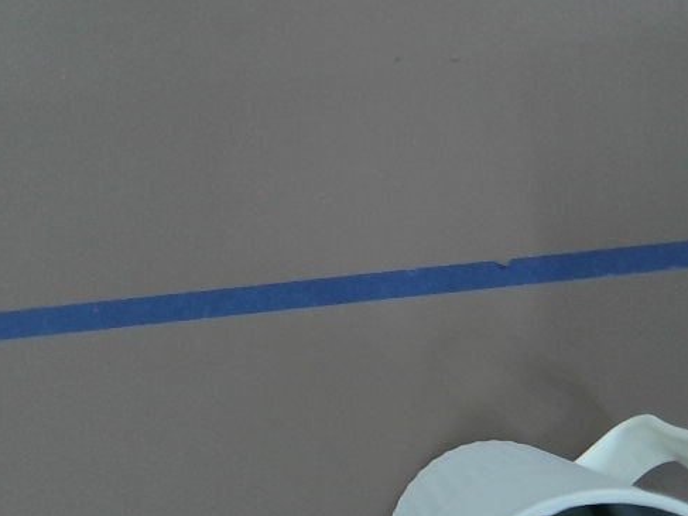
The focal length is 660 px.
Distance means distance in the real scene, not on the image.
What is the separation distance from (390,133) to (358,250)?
4.5cm

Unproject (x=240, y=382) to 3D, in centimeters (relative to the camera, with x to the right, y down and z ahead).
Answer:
(-3.7, 4.5, 23.6)

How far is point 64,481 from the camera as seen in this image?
9.23 inches

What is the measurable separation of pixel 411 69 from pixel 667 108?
0.10 meters

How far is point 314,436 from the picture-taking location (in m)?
0.23

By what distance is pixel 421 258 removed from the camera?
0.783ft

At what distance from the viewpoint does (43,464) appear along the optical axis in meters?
0.23

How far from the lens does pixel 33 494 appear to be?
0.769 feet

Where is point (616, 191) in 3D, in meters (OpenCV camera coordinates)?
(0.100, -0.024, 0.239)

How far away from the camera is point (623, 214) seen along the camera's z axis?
0.24 metres

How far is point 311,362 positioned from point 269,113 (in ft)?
0.30

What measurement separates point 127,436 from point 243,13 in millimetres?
160

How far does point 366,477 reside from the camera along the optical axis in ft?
0.76

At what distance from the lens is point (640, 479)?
230 millimetres

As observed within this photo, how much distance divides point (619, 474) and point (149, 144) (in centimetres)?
20.4

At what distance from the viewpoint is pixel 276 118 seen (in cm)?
24.5

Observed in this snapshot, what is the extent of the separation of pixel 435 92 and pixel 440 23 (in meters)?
0.03

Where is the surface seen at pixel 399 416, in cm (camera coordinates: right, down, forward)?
(2.0, 5.7, 23.4)
